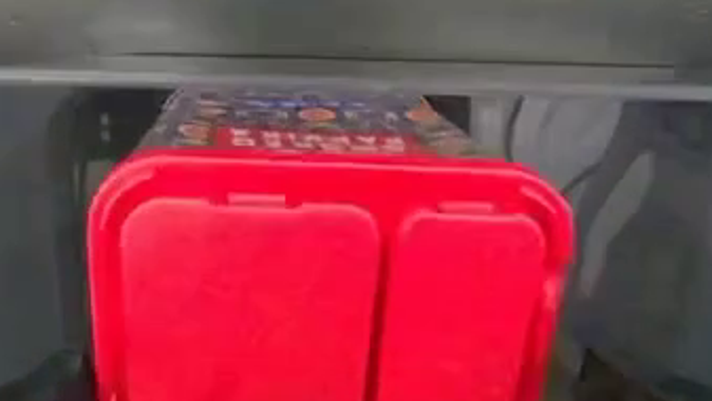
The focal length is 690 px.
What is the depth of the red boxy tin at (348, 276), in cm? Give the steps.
Actual span ≈ 5.7 cm
Edge pixels: (92, 272), (561, 281)
Span in pixels = √((561 - 92)² + (281 - 272)²) = 469 px
Depth = focal length × actual span / span in pixels = 690 × 5.7 / 469 = 8.4 cm
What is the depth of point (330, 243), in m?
0.080
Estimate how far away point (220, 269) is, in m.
0.081
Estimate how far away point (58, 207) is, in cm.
16.8
